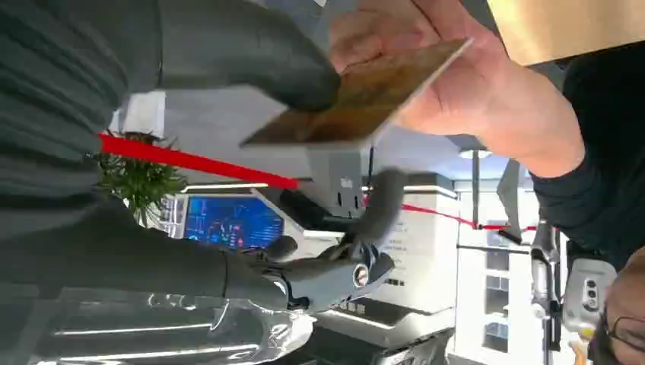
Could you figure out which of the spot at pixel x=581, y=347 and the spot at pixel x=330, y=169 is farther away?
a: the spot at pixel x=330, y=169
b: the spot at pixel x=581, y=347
b
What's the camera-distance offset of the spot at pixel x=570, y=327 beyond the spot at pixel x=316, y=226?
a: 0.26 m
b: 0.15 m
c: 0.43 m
c
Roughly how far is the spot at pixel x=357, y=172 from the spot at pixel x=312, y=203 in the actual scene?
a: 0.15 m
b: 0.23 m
b
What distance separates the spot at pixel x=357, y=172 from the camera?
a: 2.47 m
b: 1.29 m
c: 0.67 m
b
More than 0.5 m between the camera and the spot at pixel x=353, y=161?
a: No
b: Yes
b
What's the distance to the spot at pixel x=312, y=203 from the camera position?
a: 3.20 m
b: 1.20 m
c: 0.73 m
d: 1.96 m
b
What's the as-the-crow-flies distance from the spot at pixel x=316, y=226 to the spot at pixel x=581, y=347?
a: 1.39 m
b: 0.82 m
a
